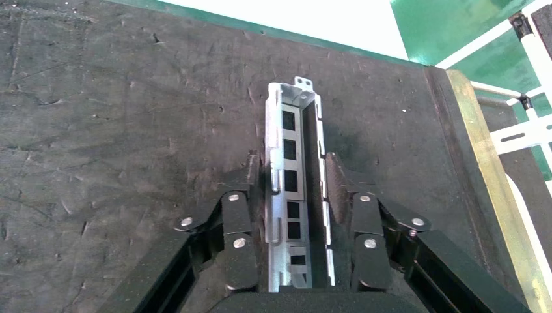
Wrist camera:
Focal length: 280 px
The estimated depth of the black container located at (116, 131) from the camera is 14.0 centimetres.
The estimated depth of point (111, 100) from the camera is 14.4 centimetres.
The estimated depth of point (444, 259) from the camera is 8.7 centimetres.
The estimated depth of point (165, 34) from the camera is 17.0 centimetres.
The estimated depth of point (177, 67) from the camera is 16.7 centimetres.
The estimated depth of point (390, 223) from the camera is 10.9 centimetres.
